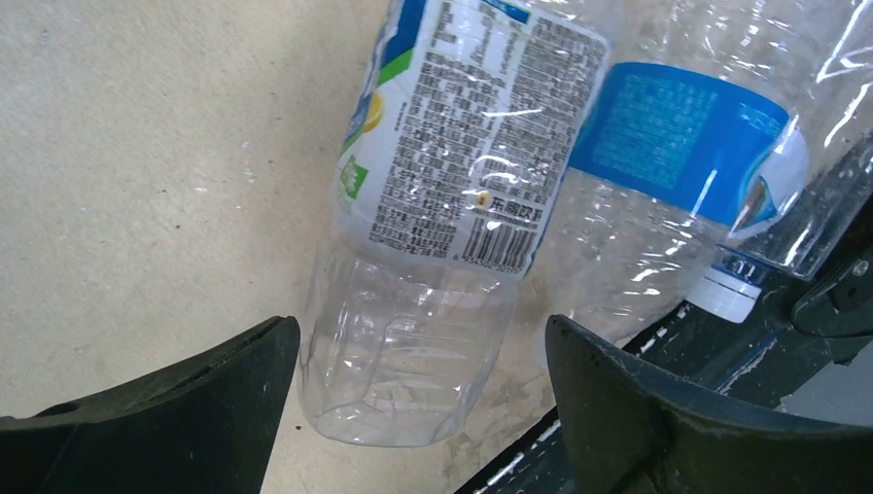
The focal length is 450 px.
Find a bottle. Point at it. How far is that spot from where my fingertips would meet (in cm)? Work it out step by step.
Where the fingertips would meet: pixel (420, 323), depth ≈ 14.8 cm
Bottle: pixel (486, 74), depth ≈ 10.6 cm
Forward = object depth - fingertip depth = 10.6 - 14.8 = -4.2 cm
Right of the fingertips ≈ 1.8 cm
Down from the fingertips ≈ -6.6 cm
Straight-line distance = √(forward² + right² + down²) = √((-4.2)² + 1.8² + (-6.6)²) = 8.0 cm
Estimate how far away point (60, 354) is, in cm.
16.5
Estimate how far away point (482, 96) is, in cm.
10.7
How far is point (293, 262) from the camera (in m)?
0.176
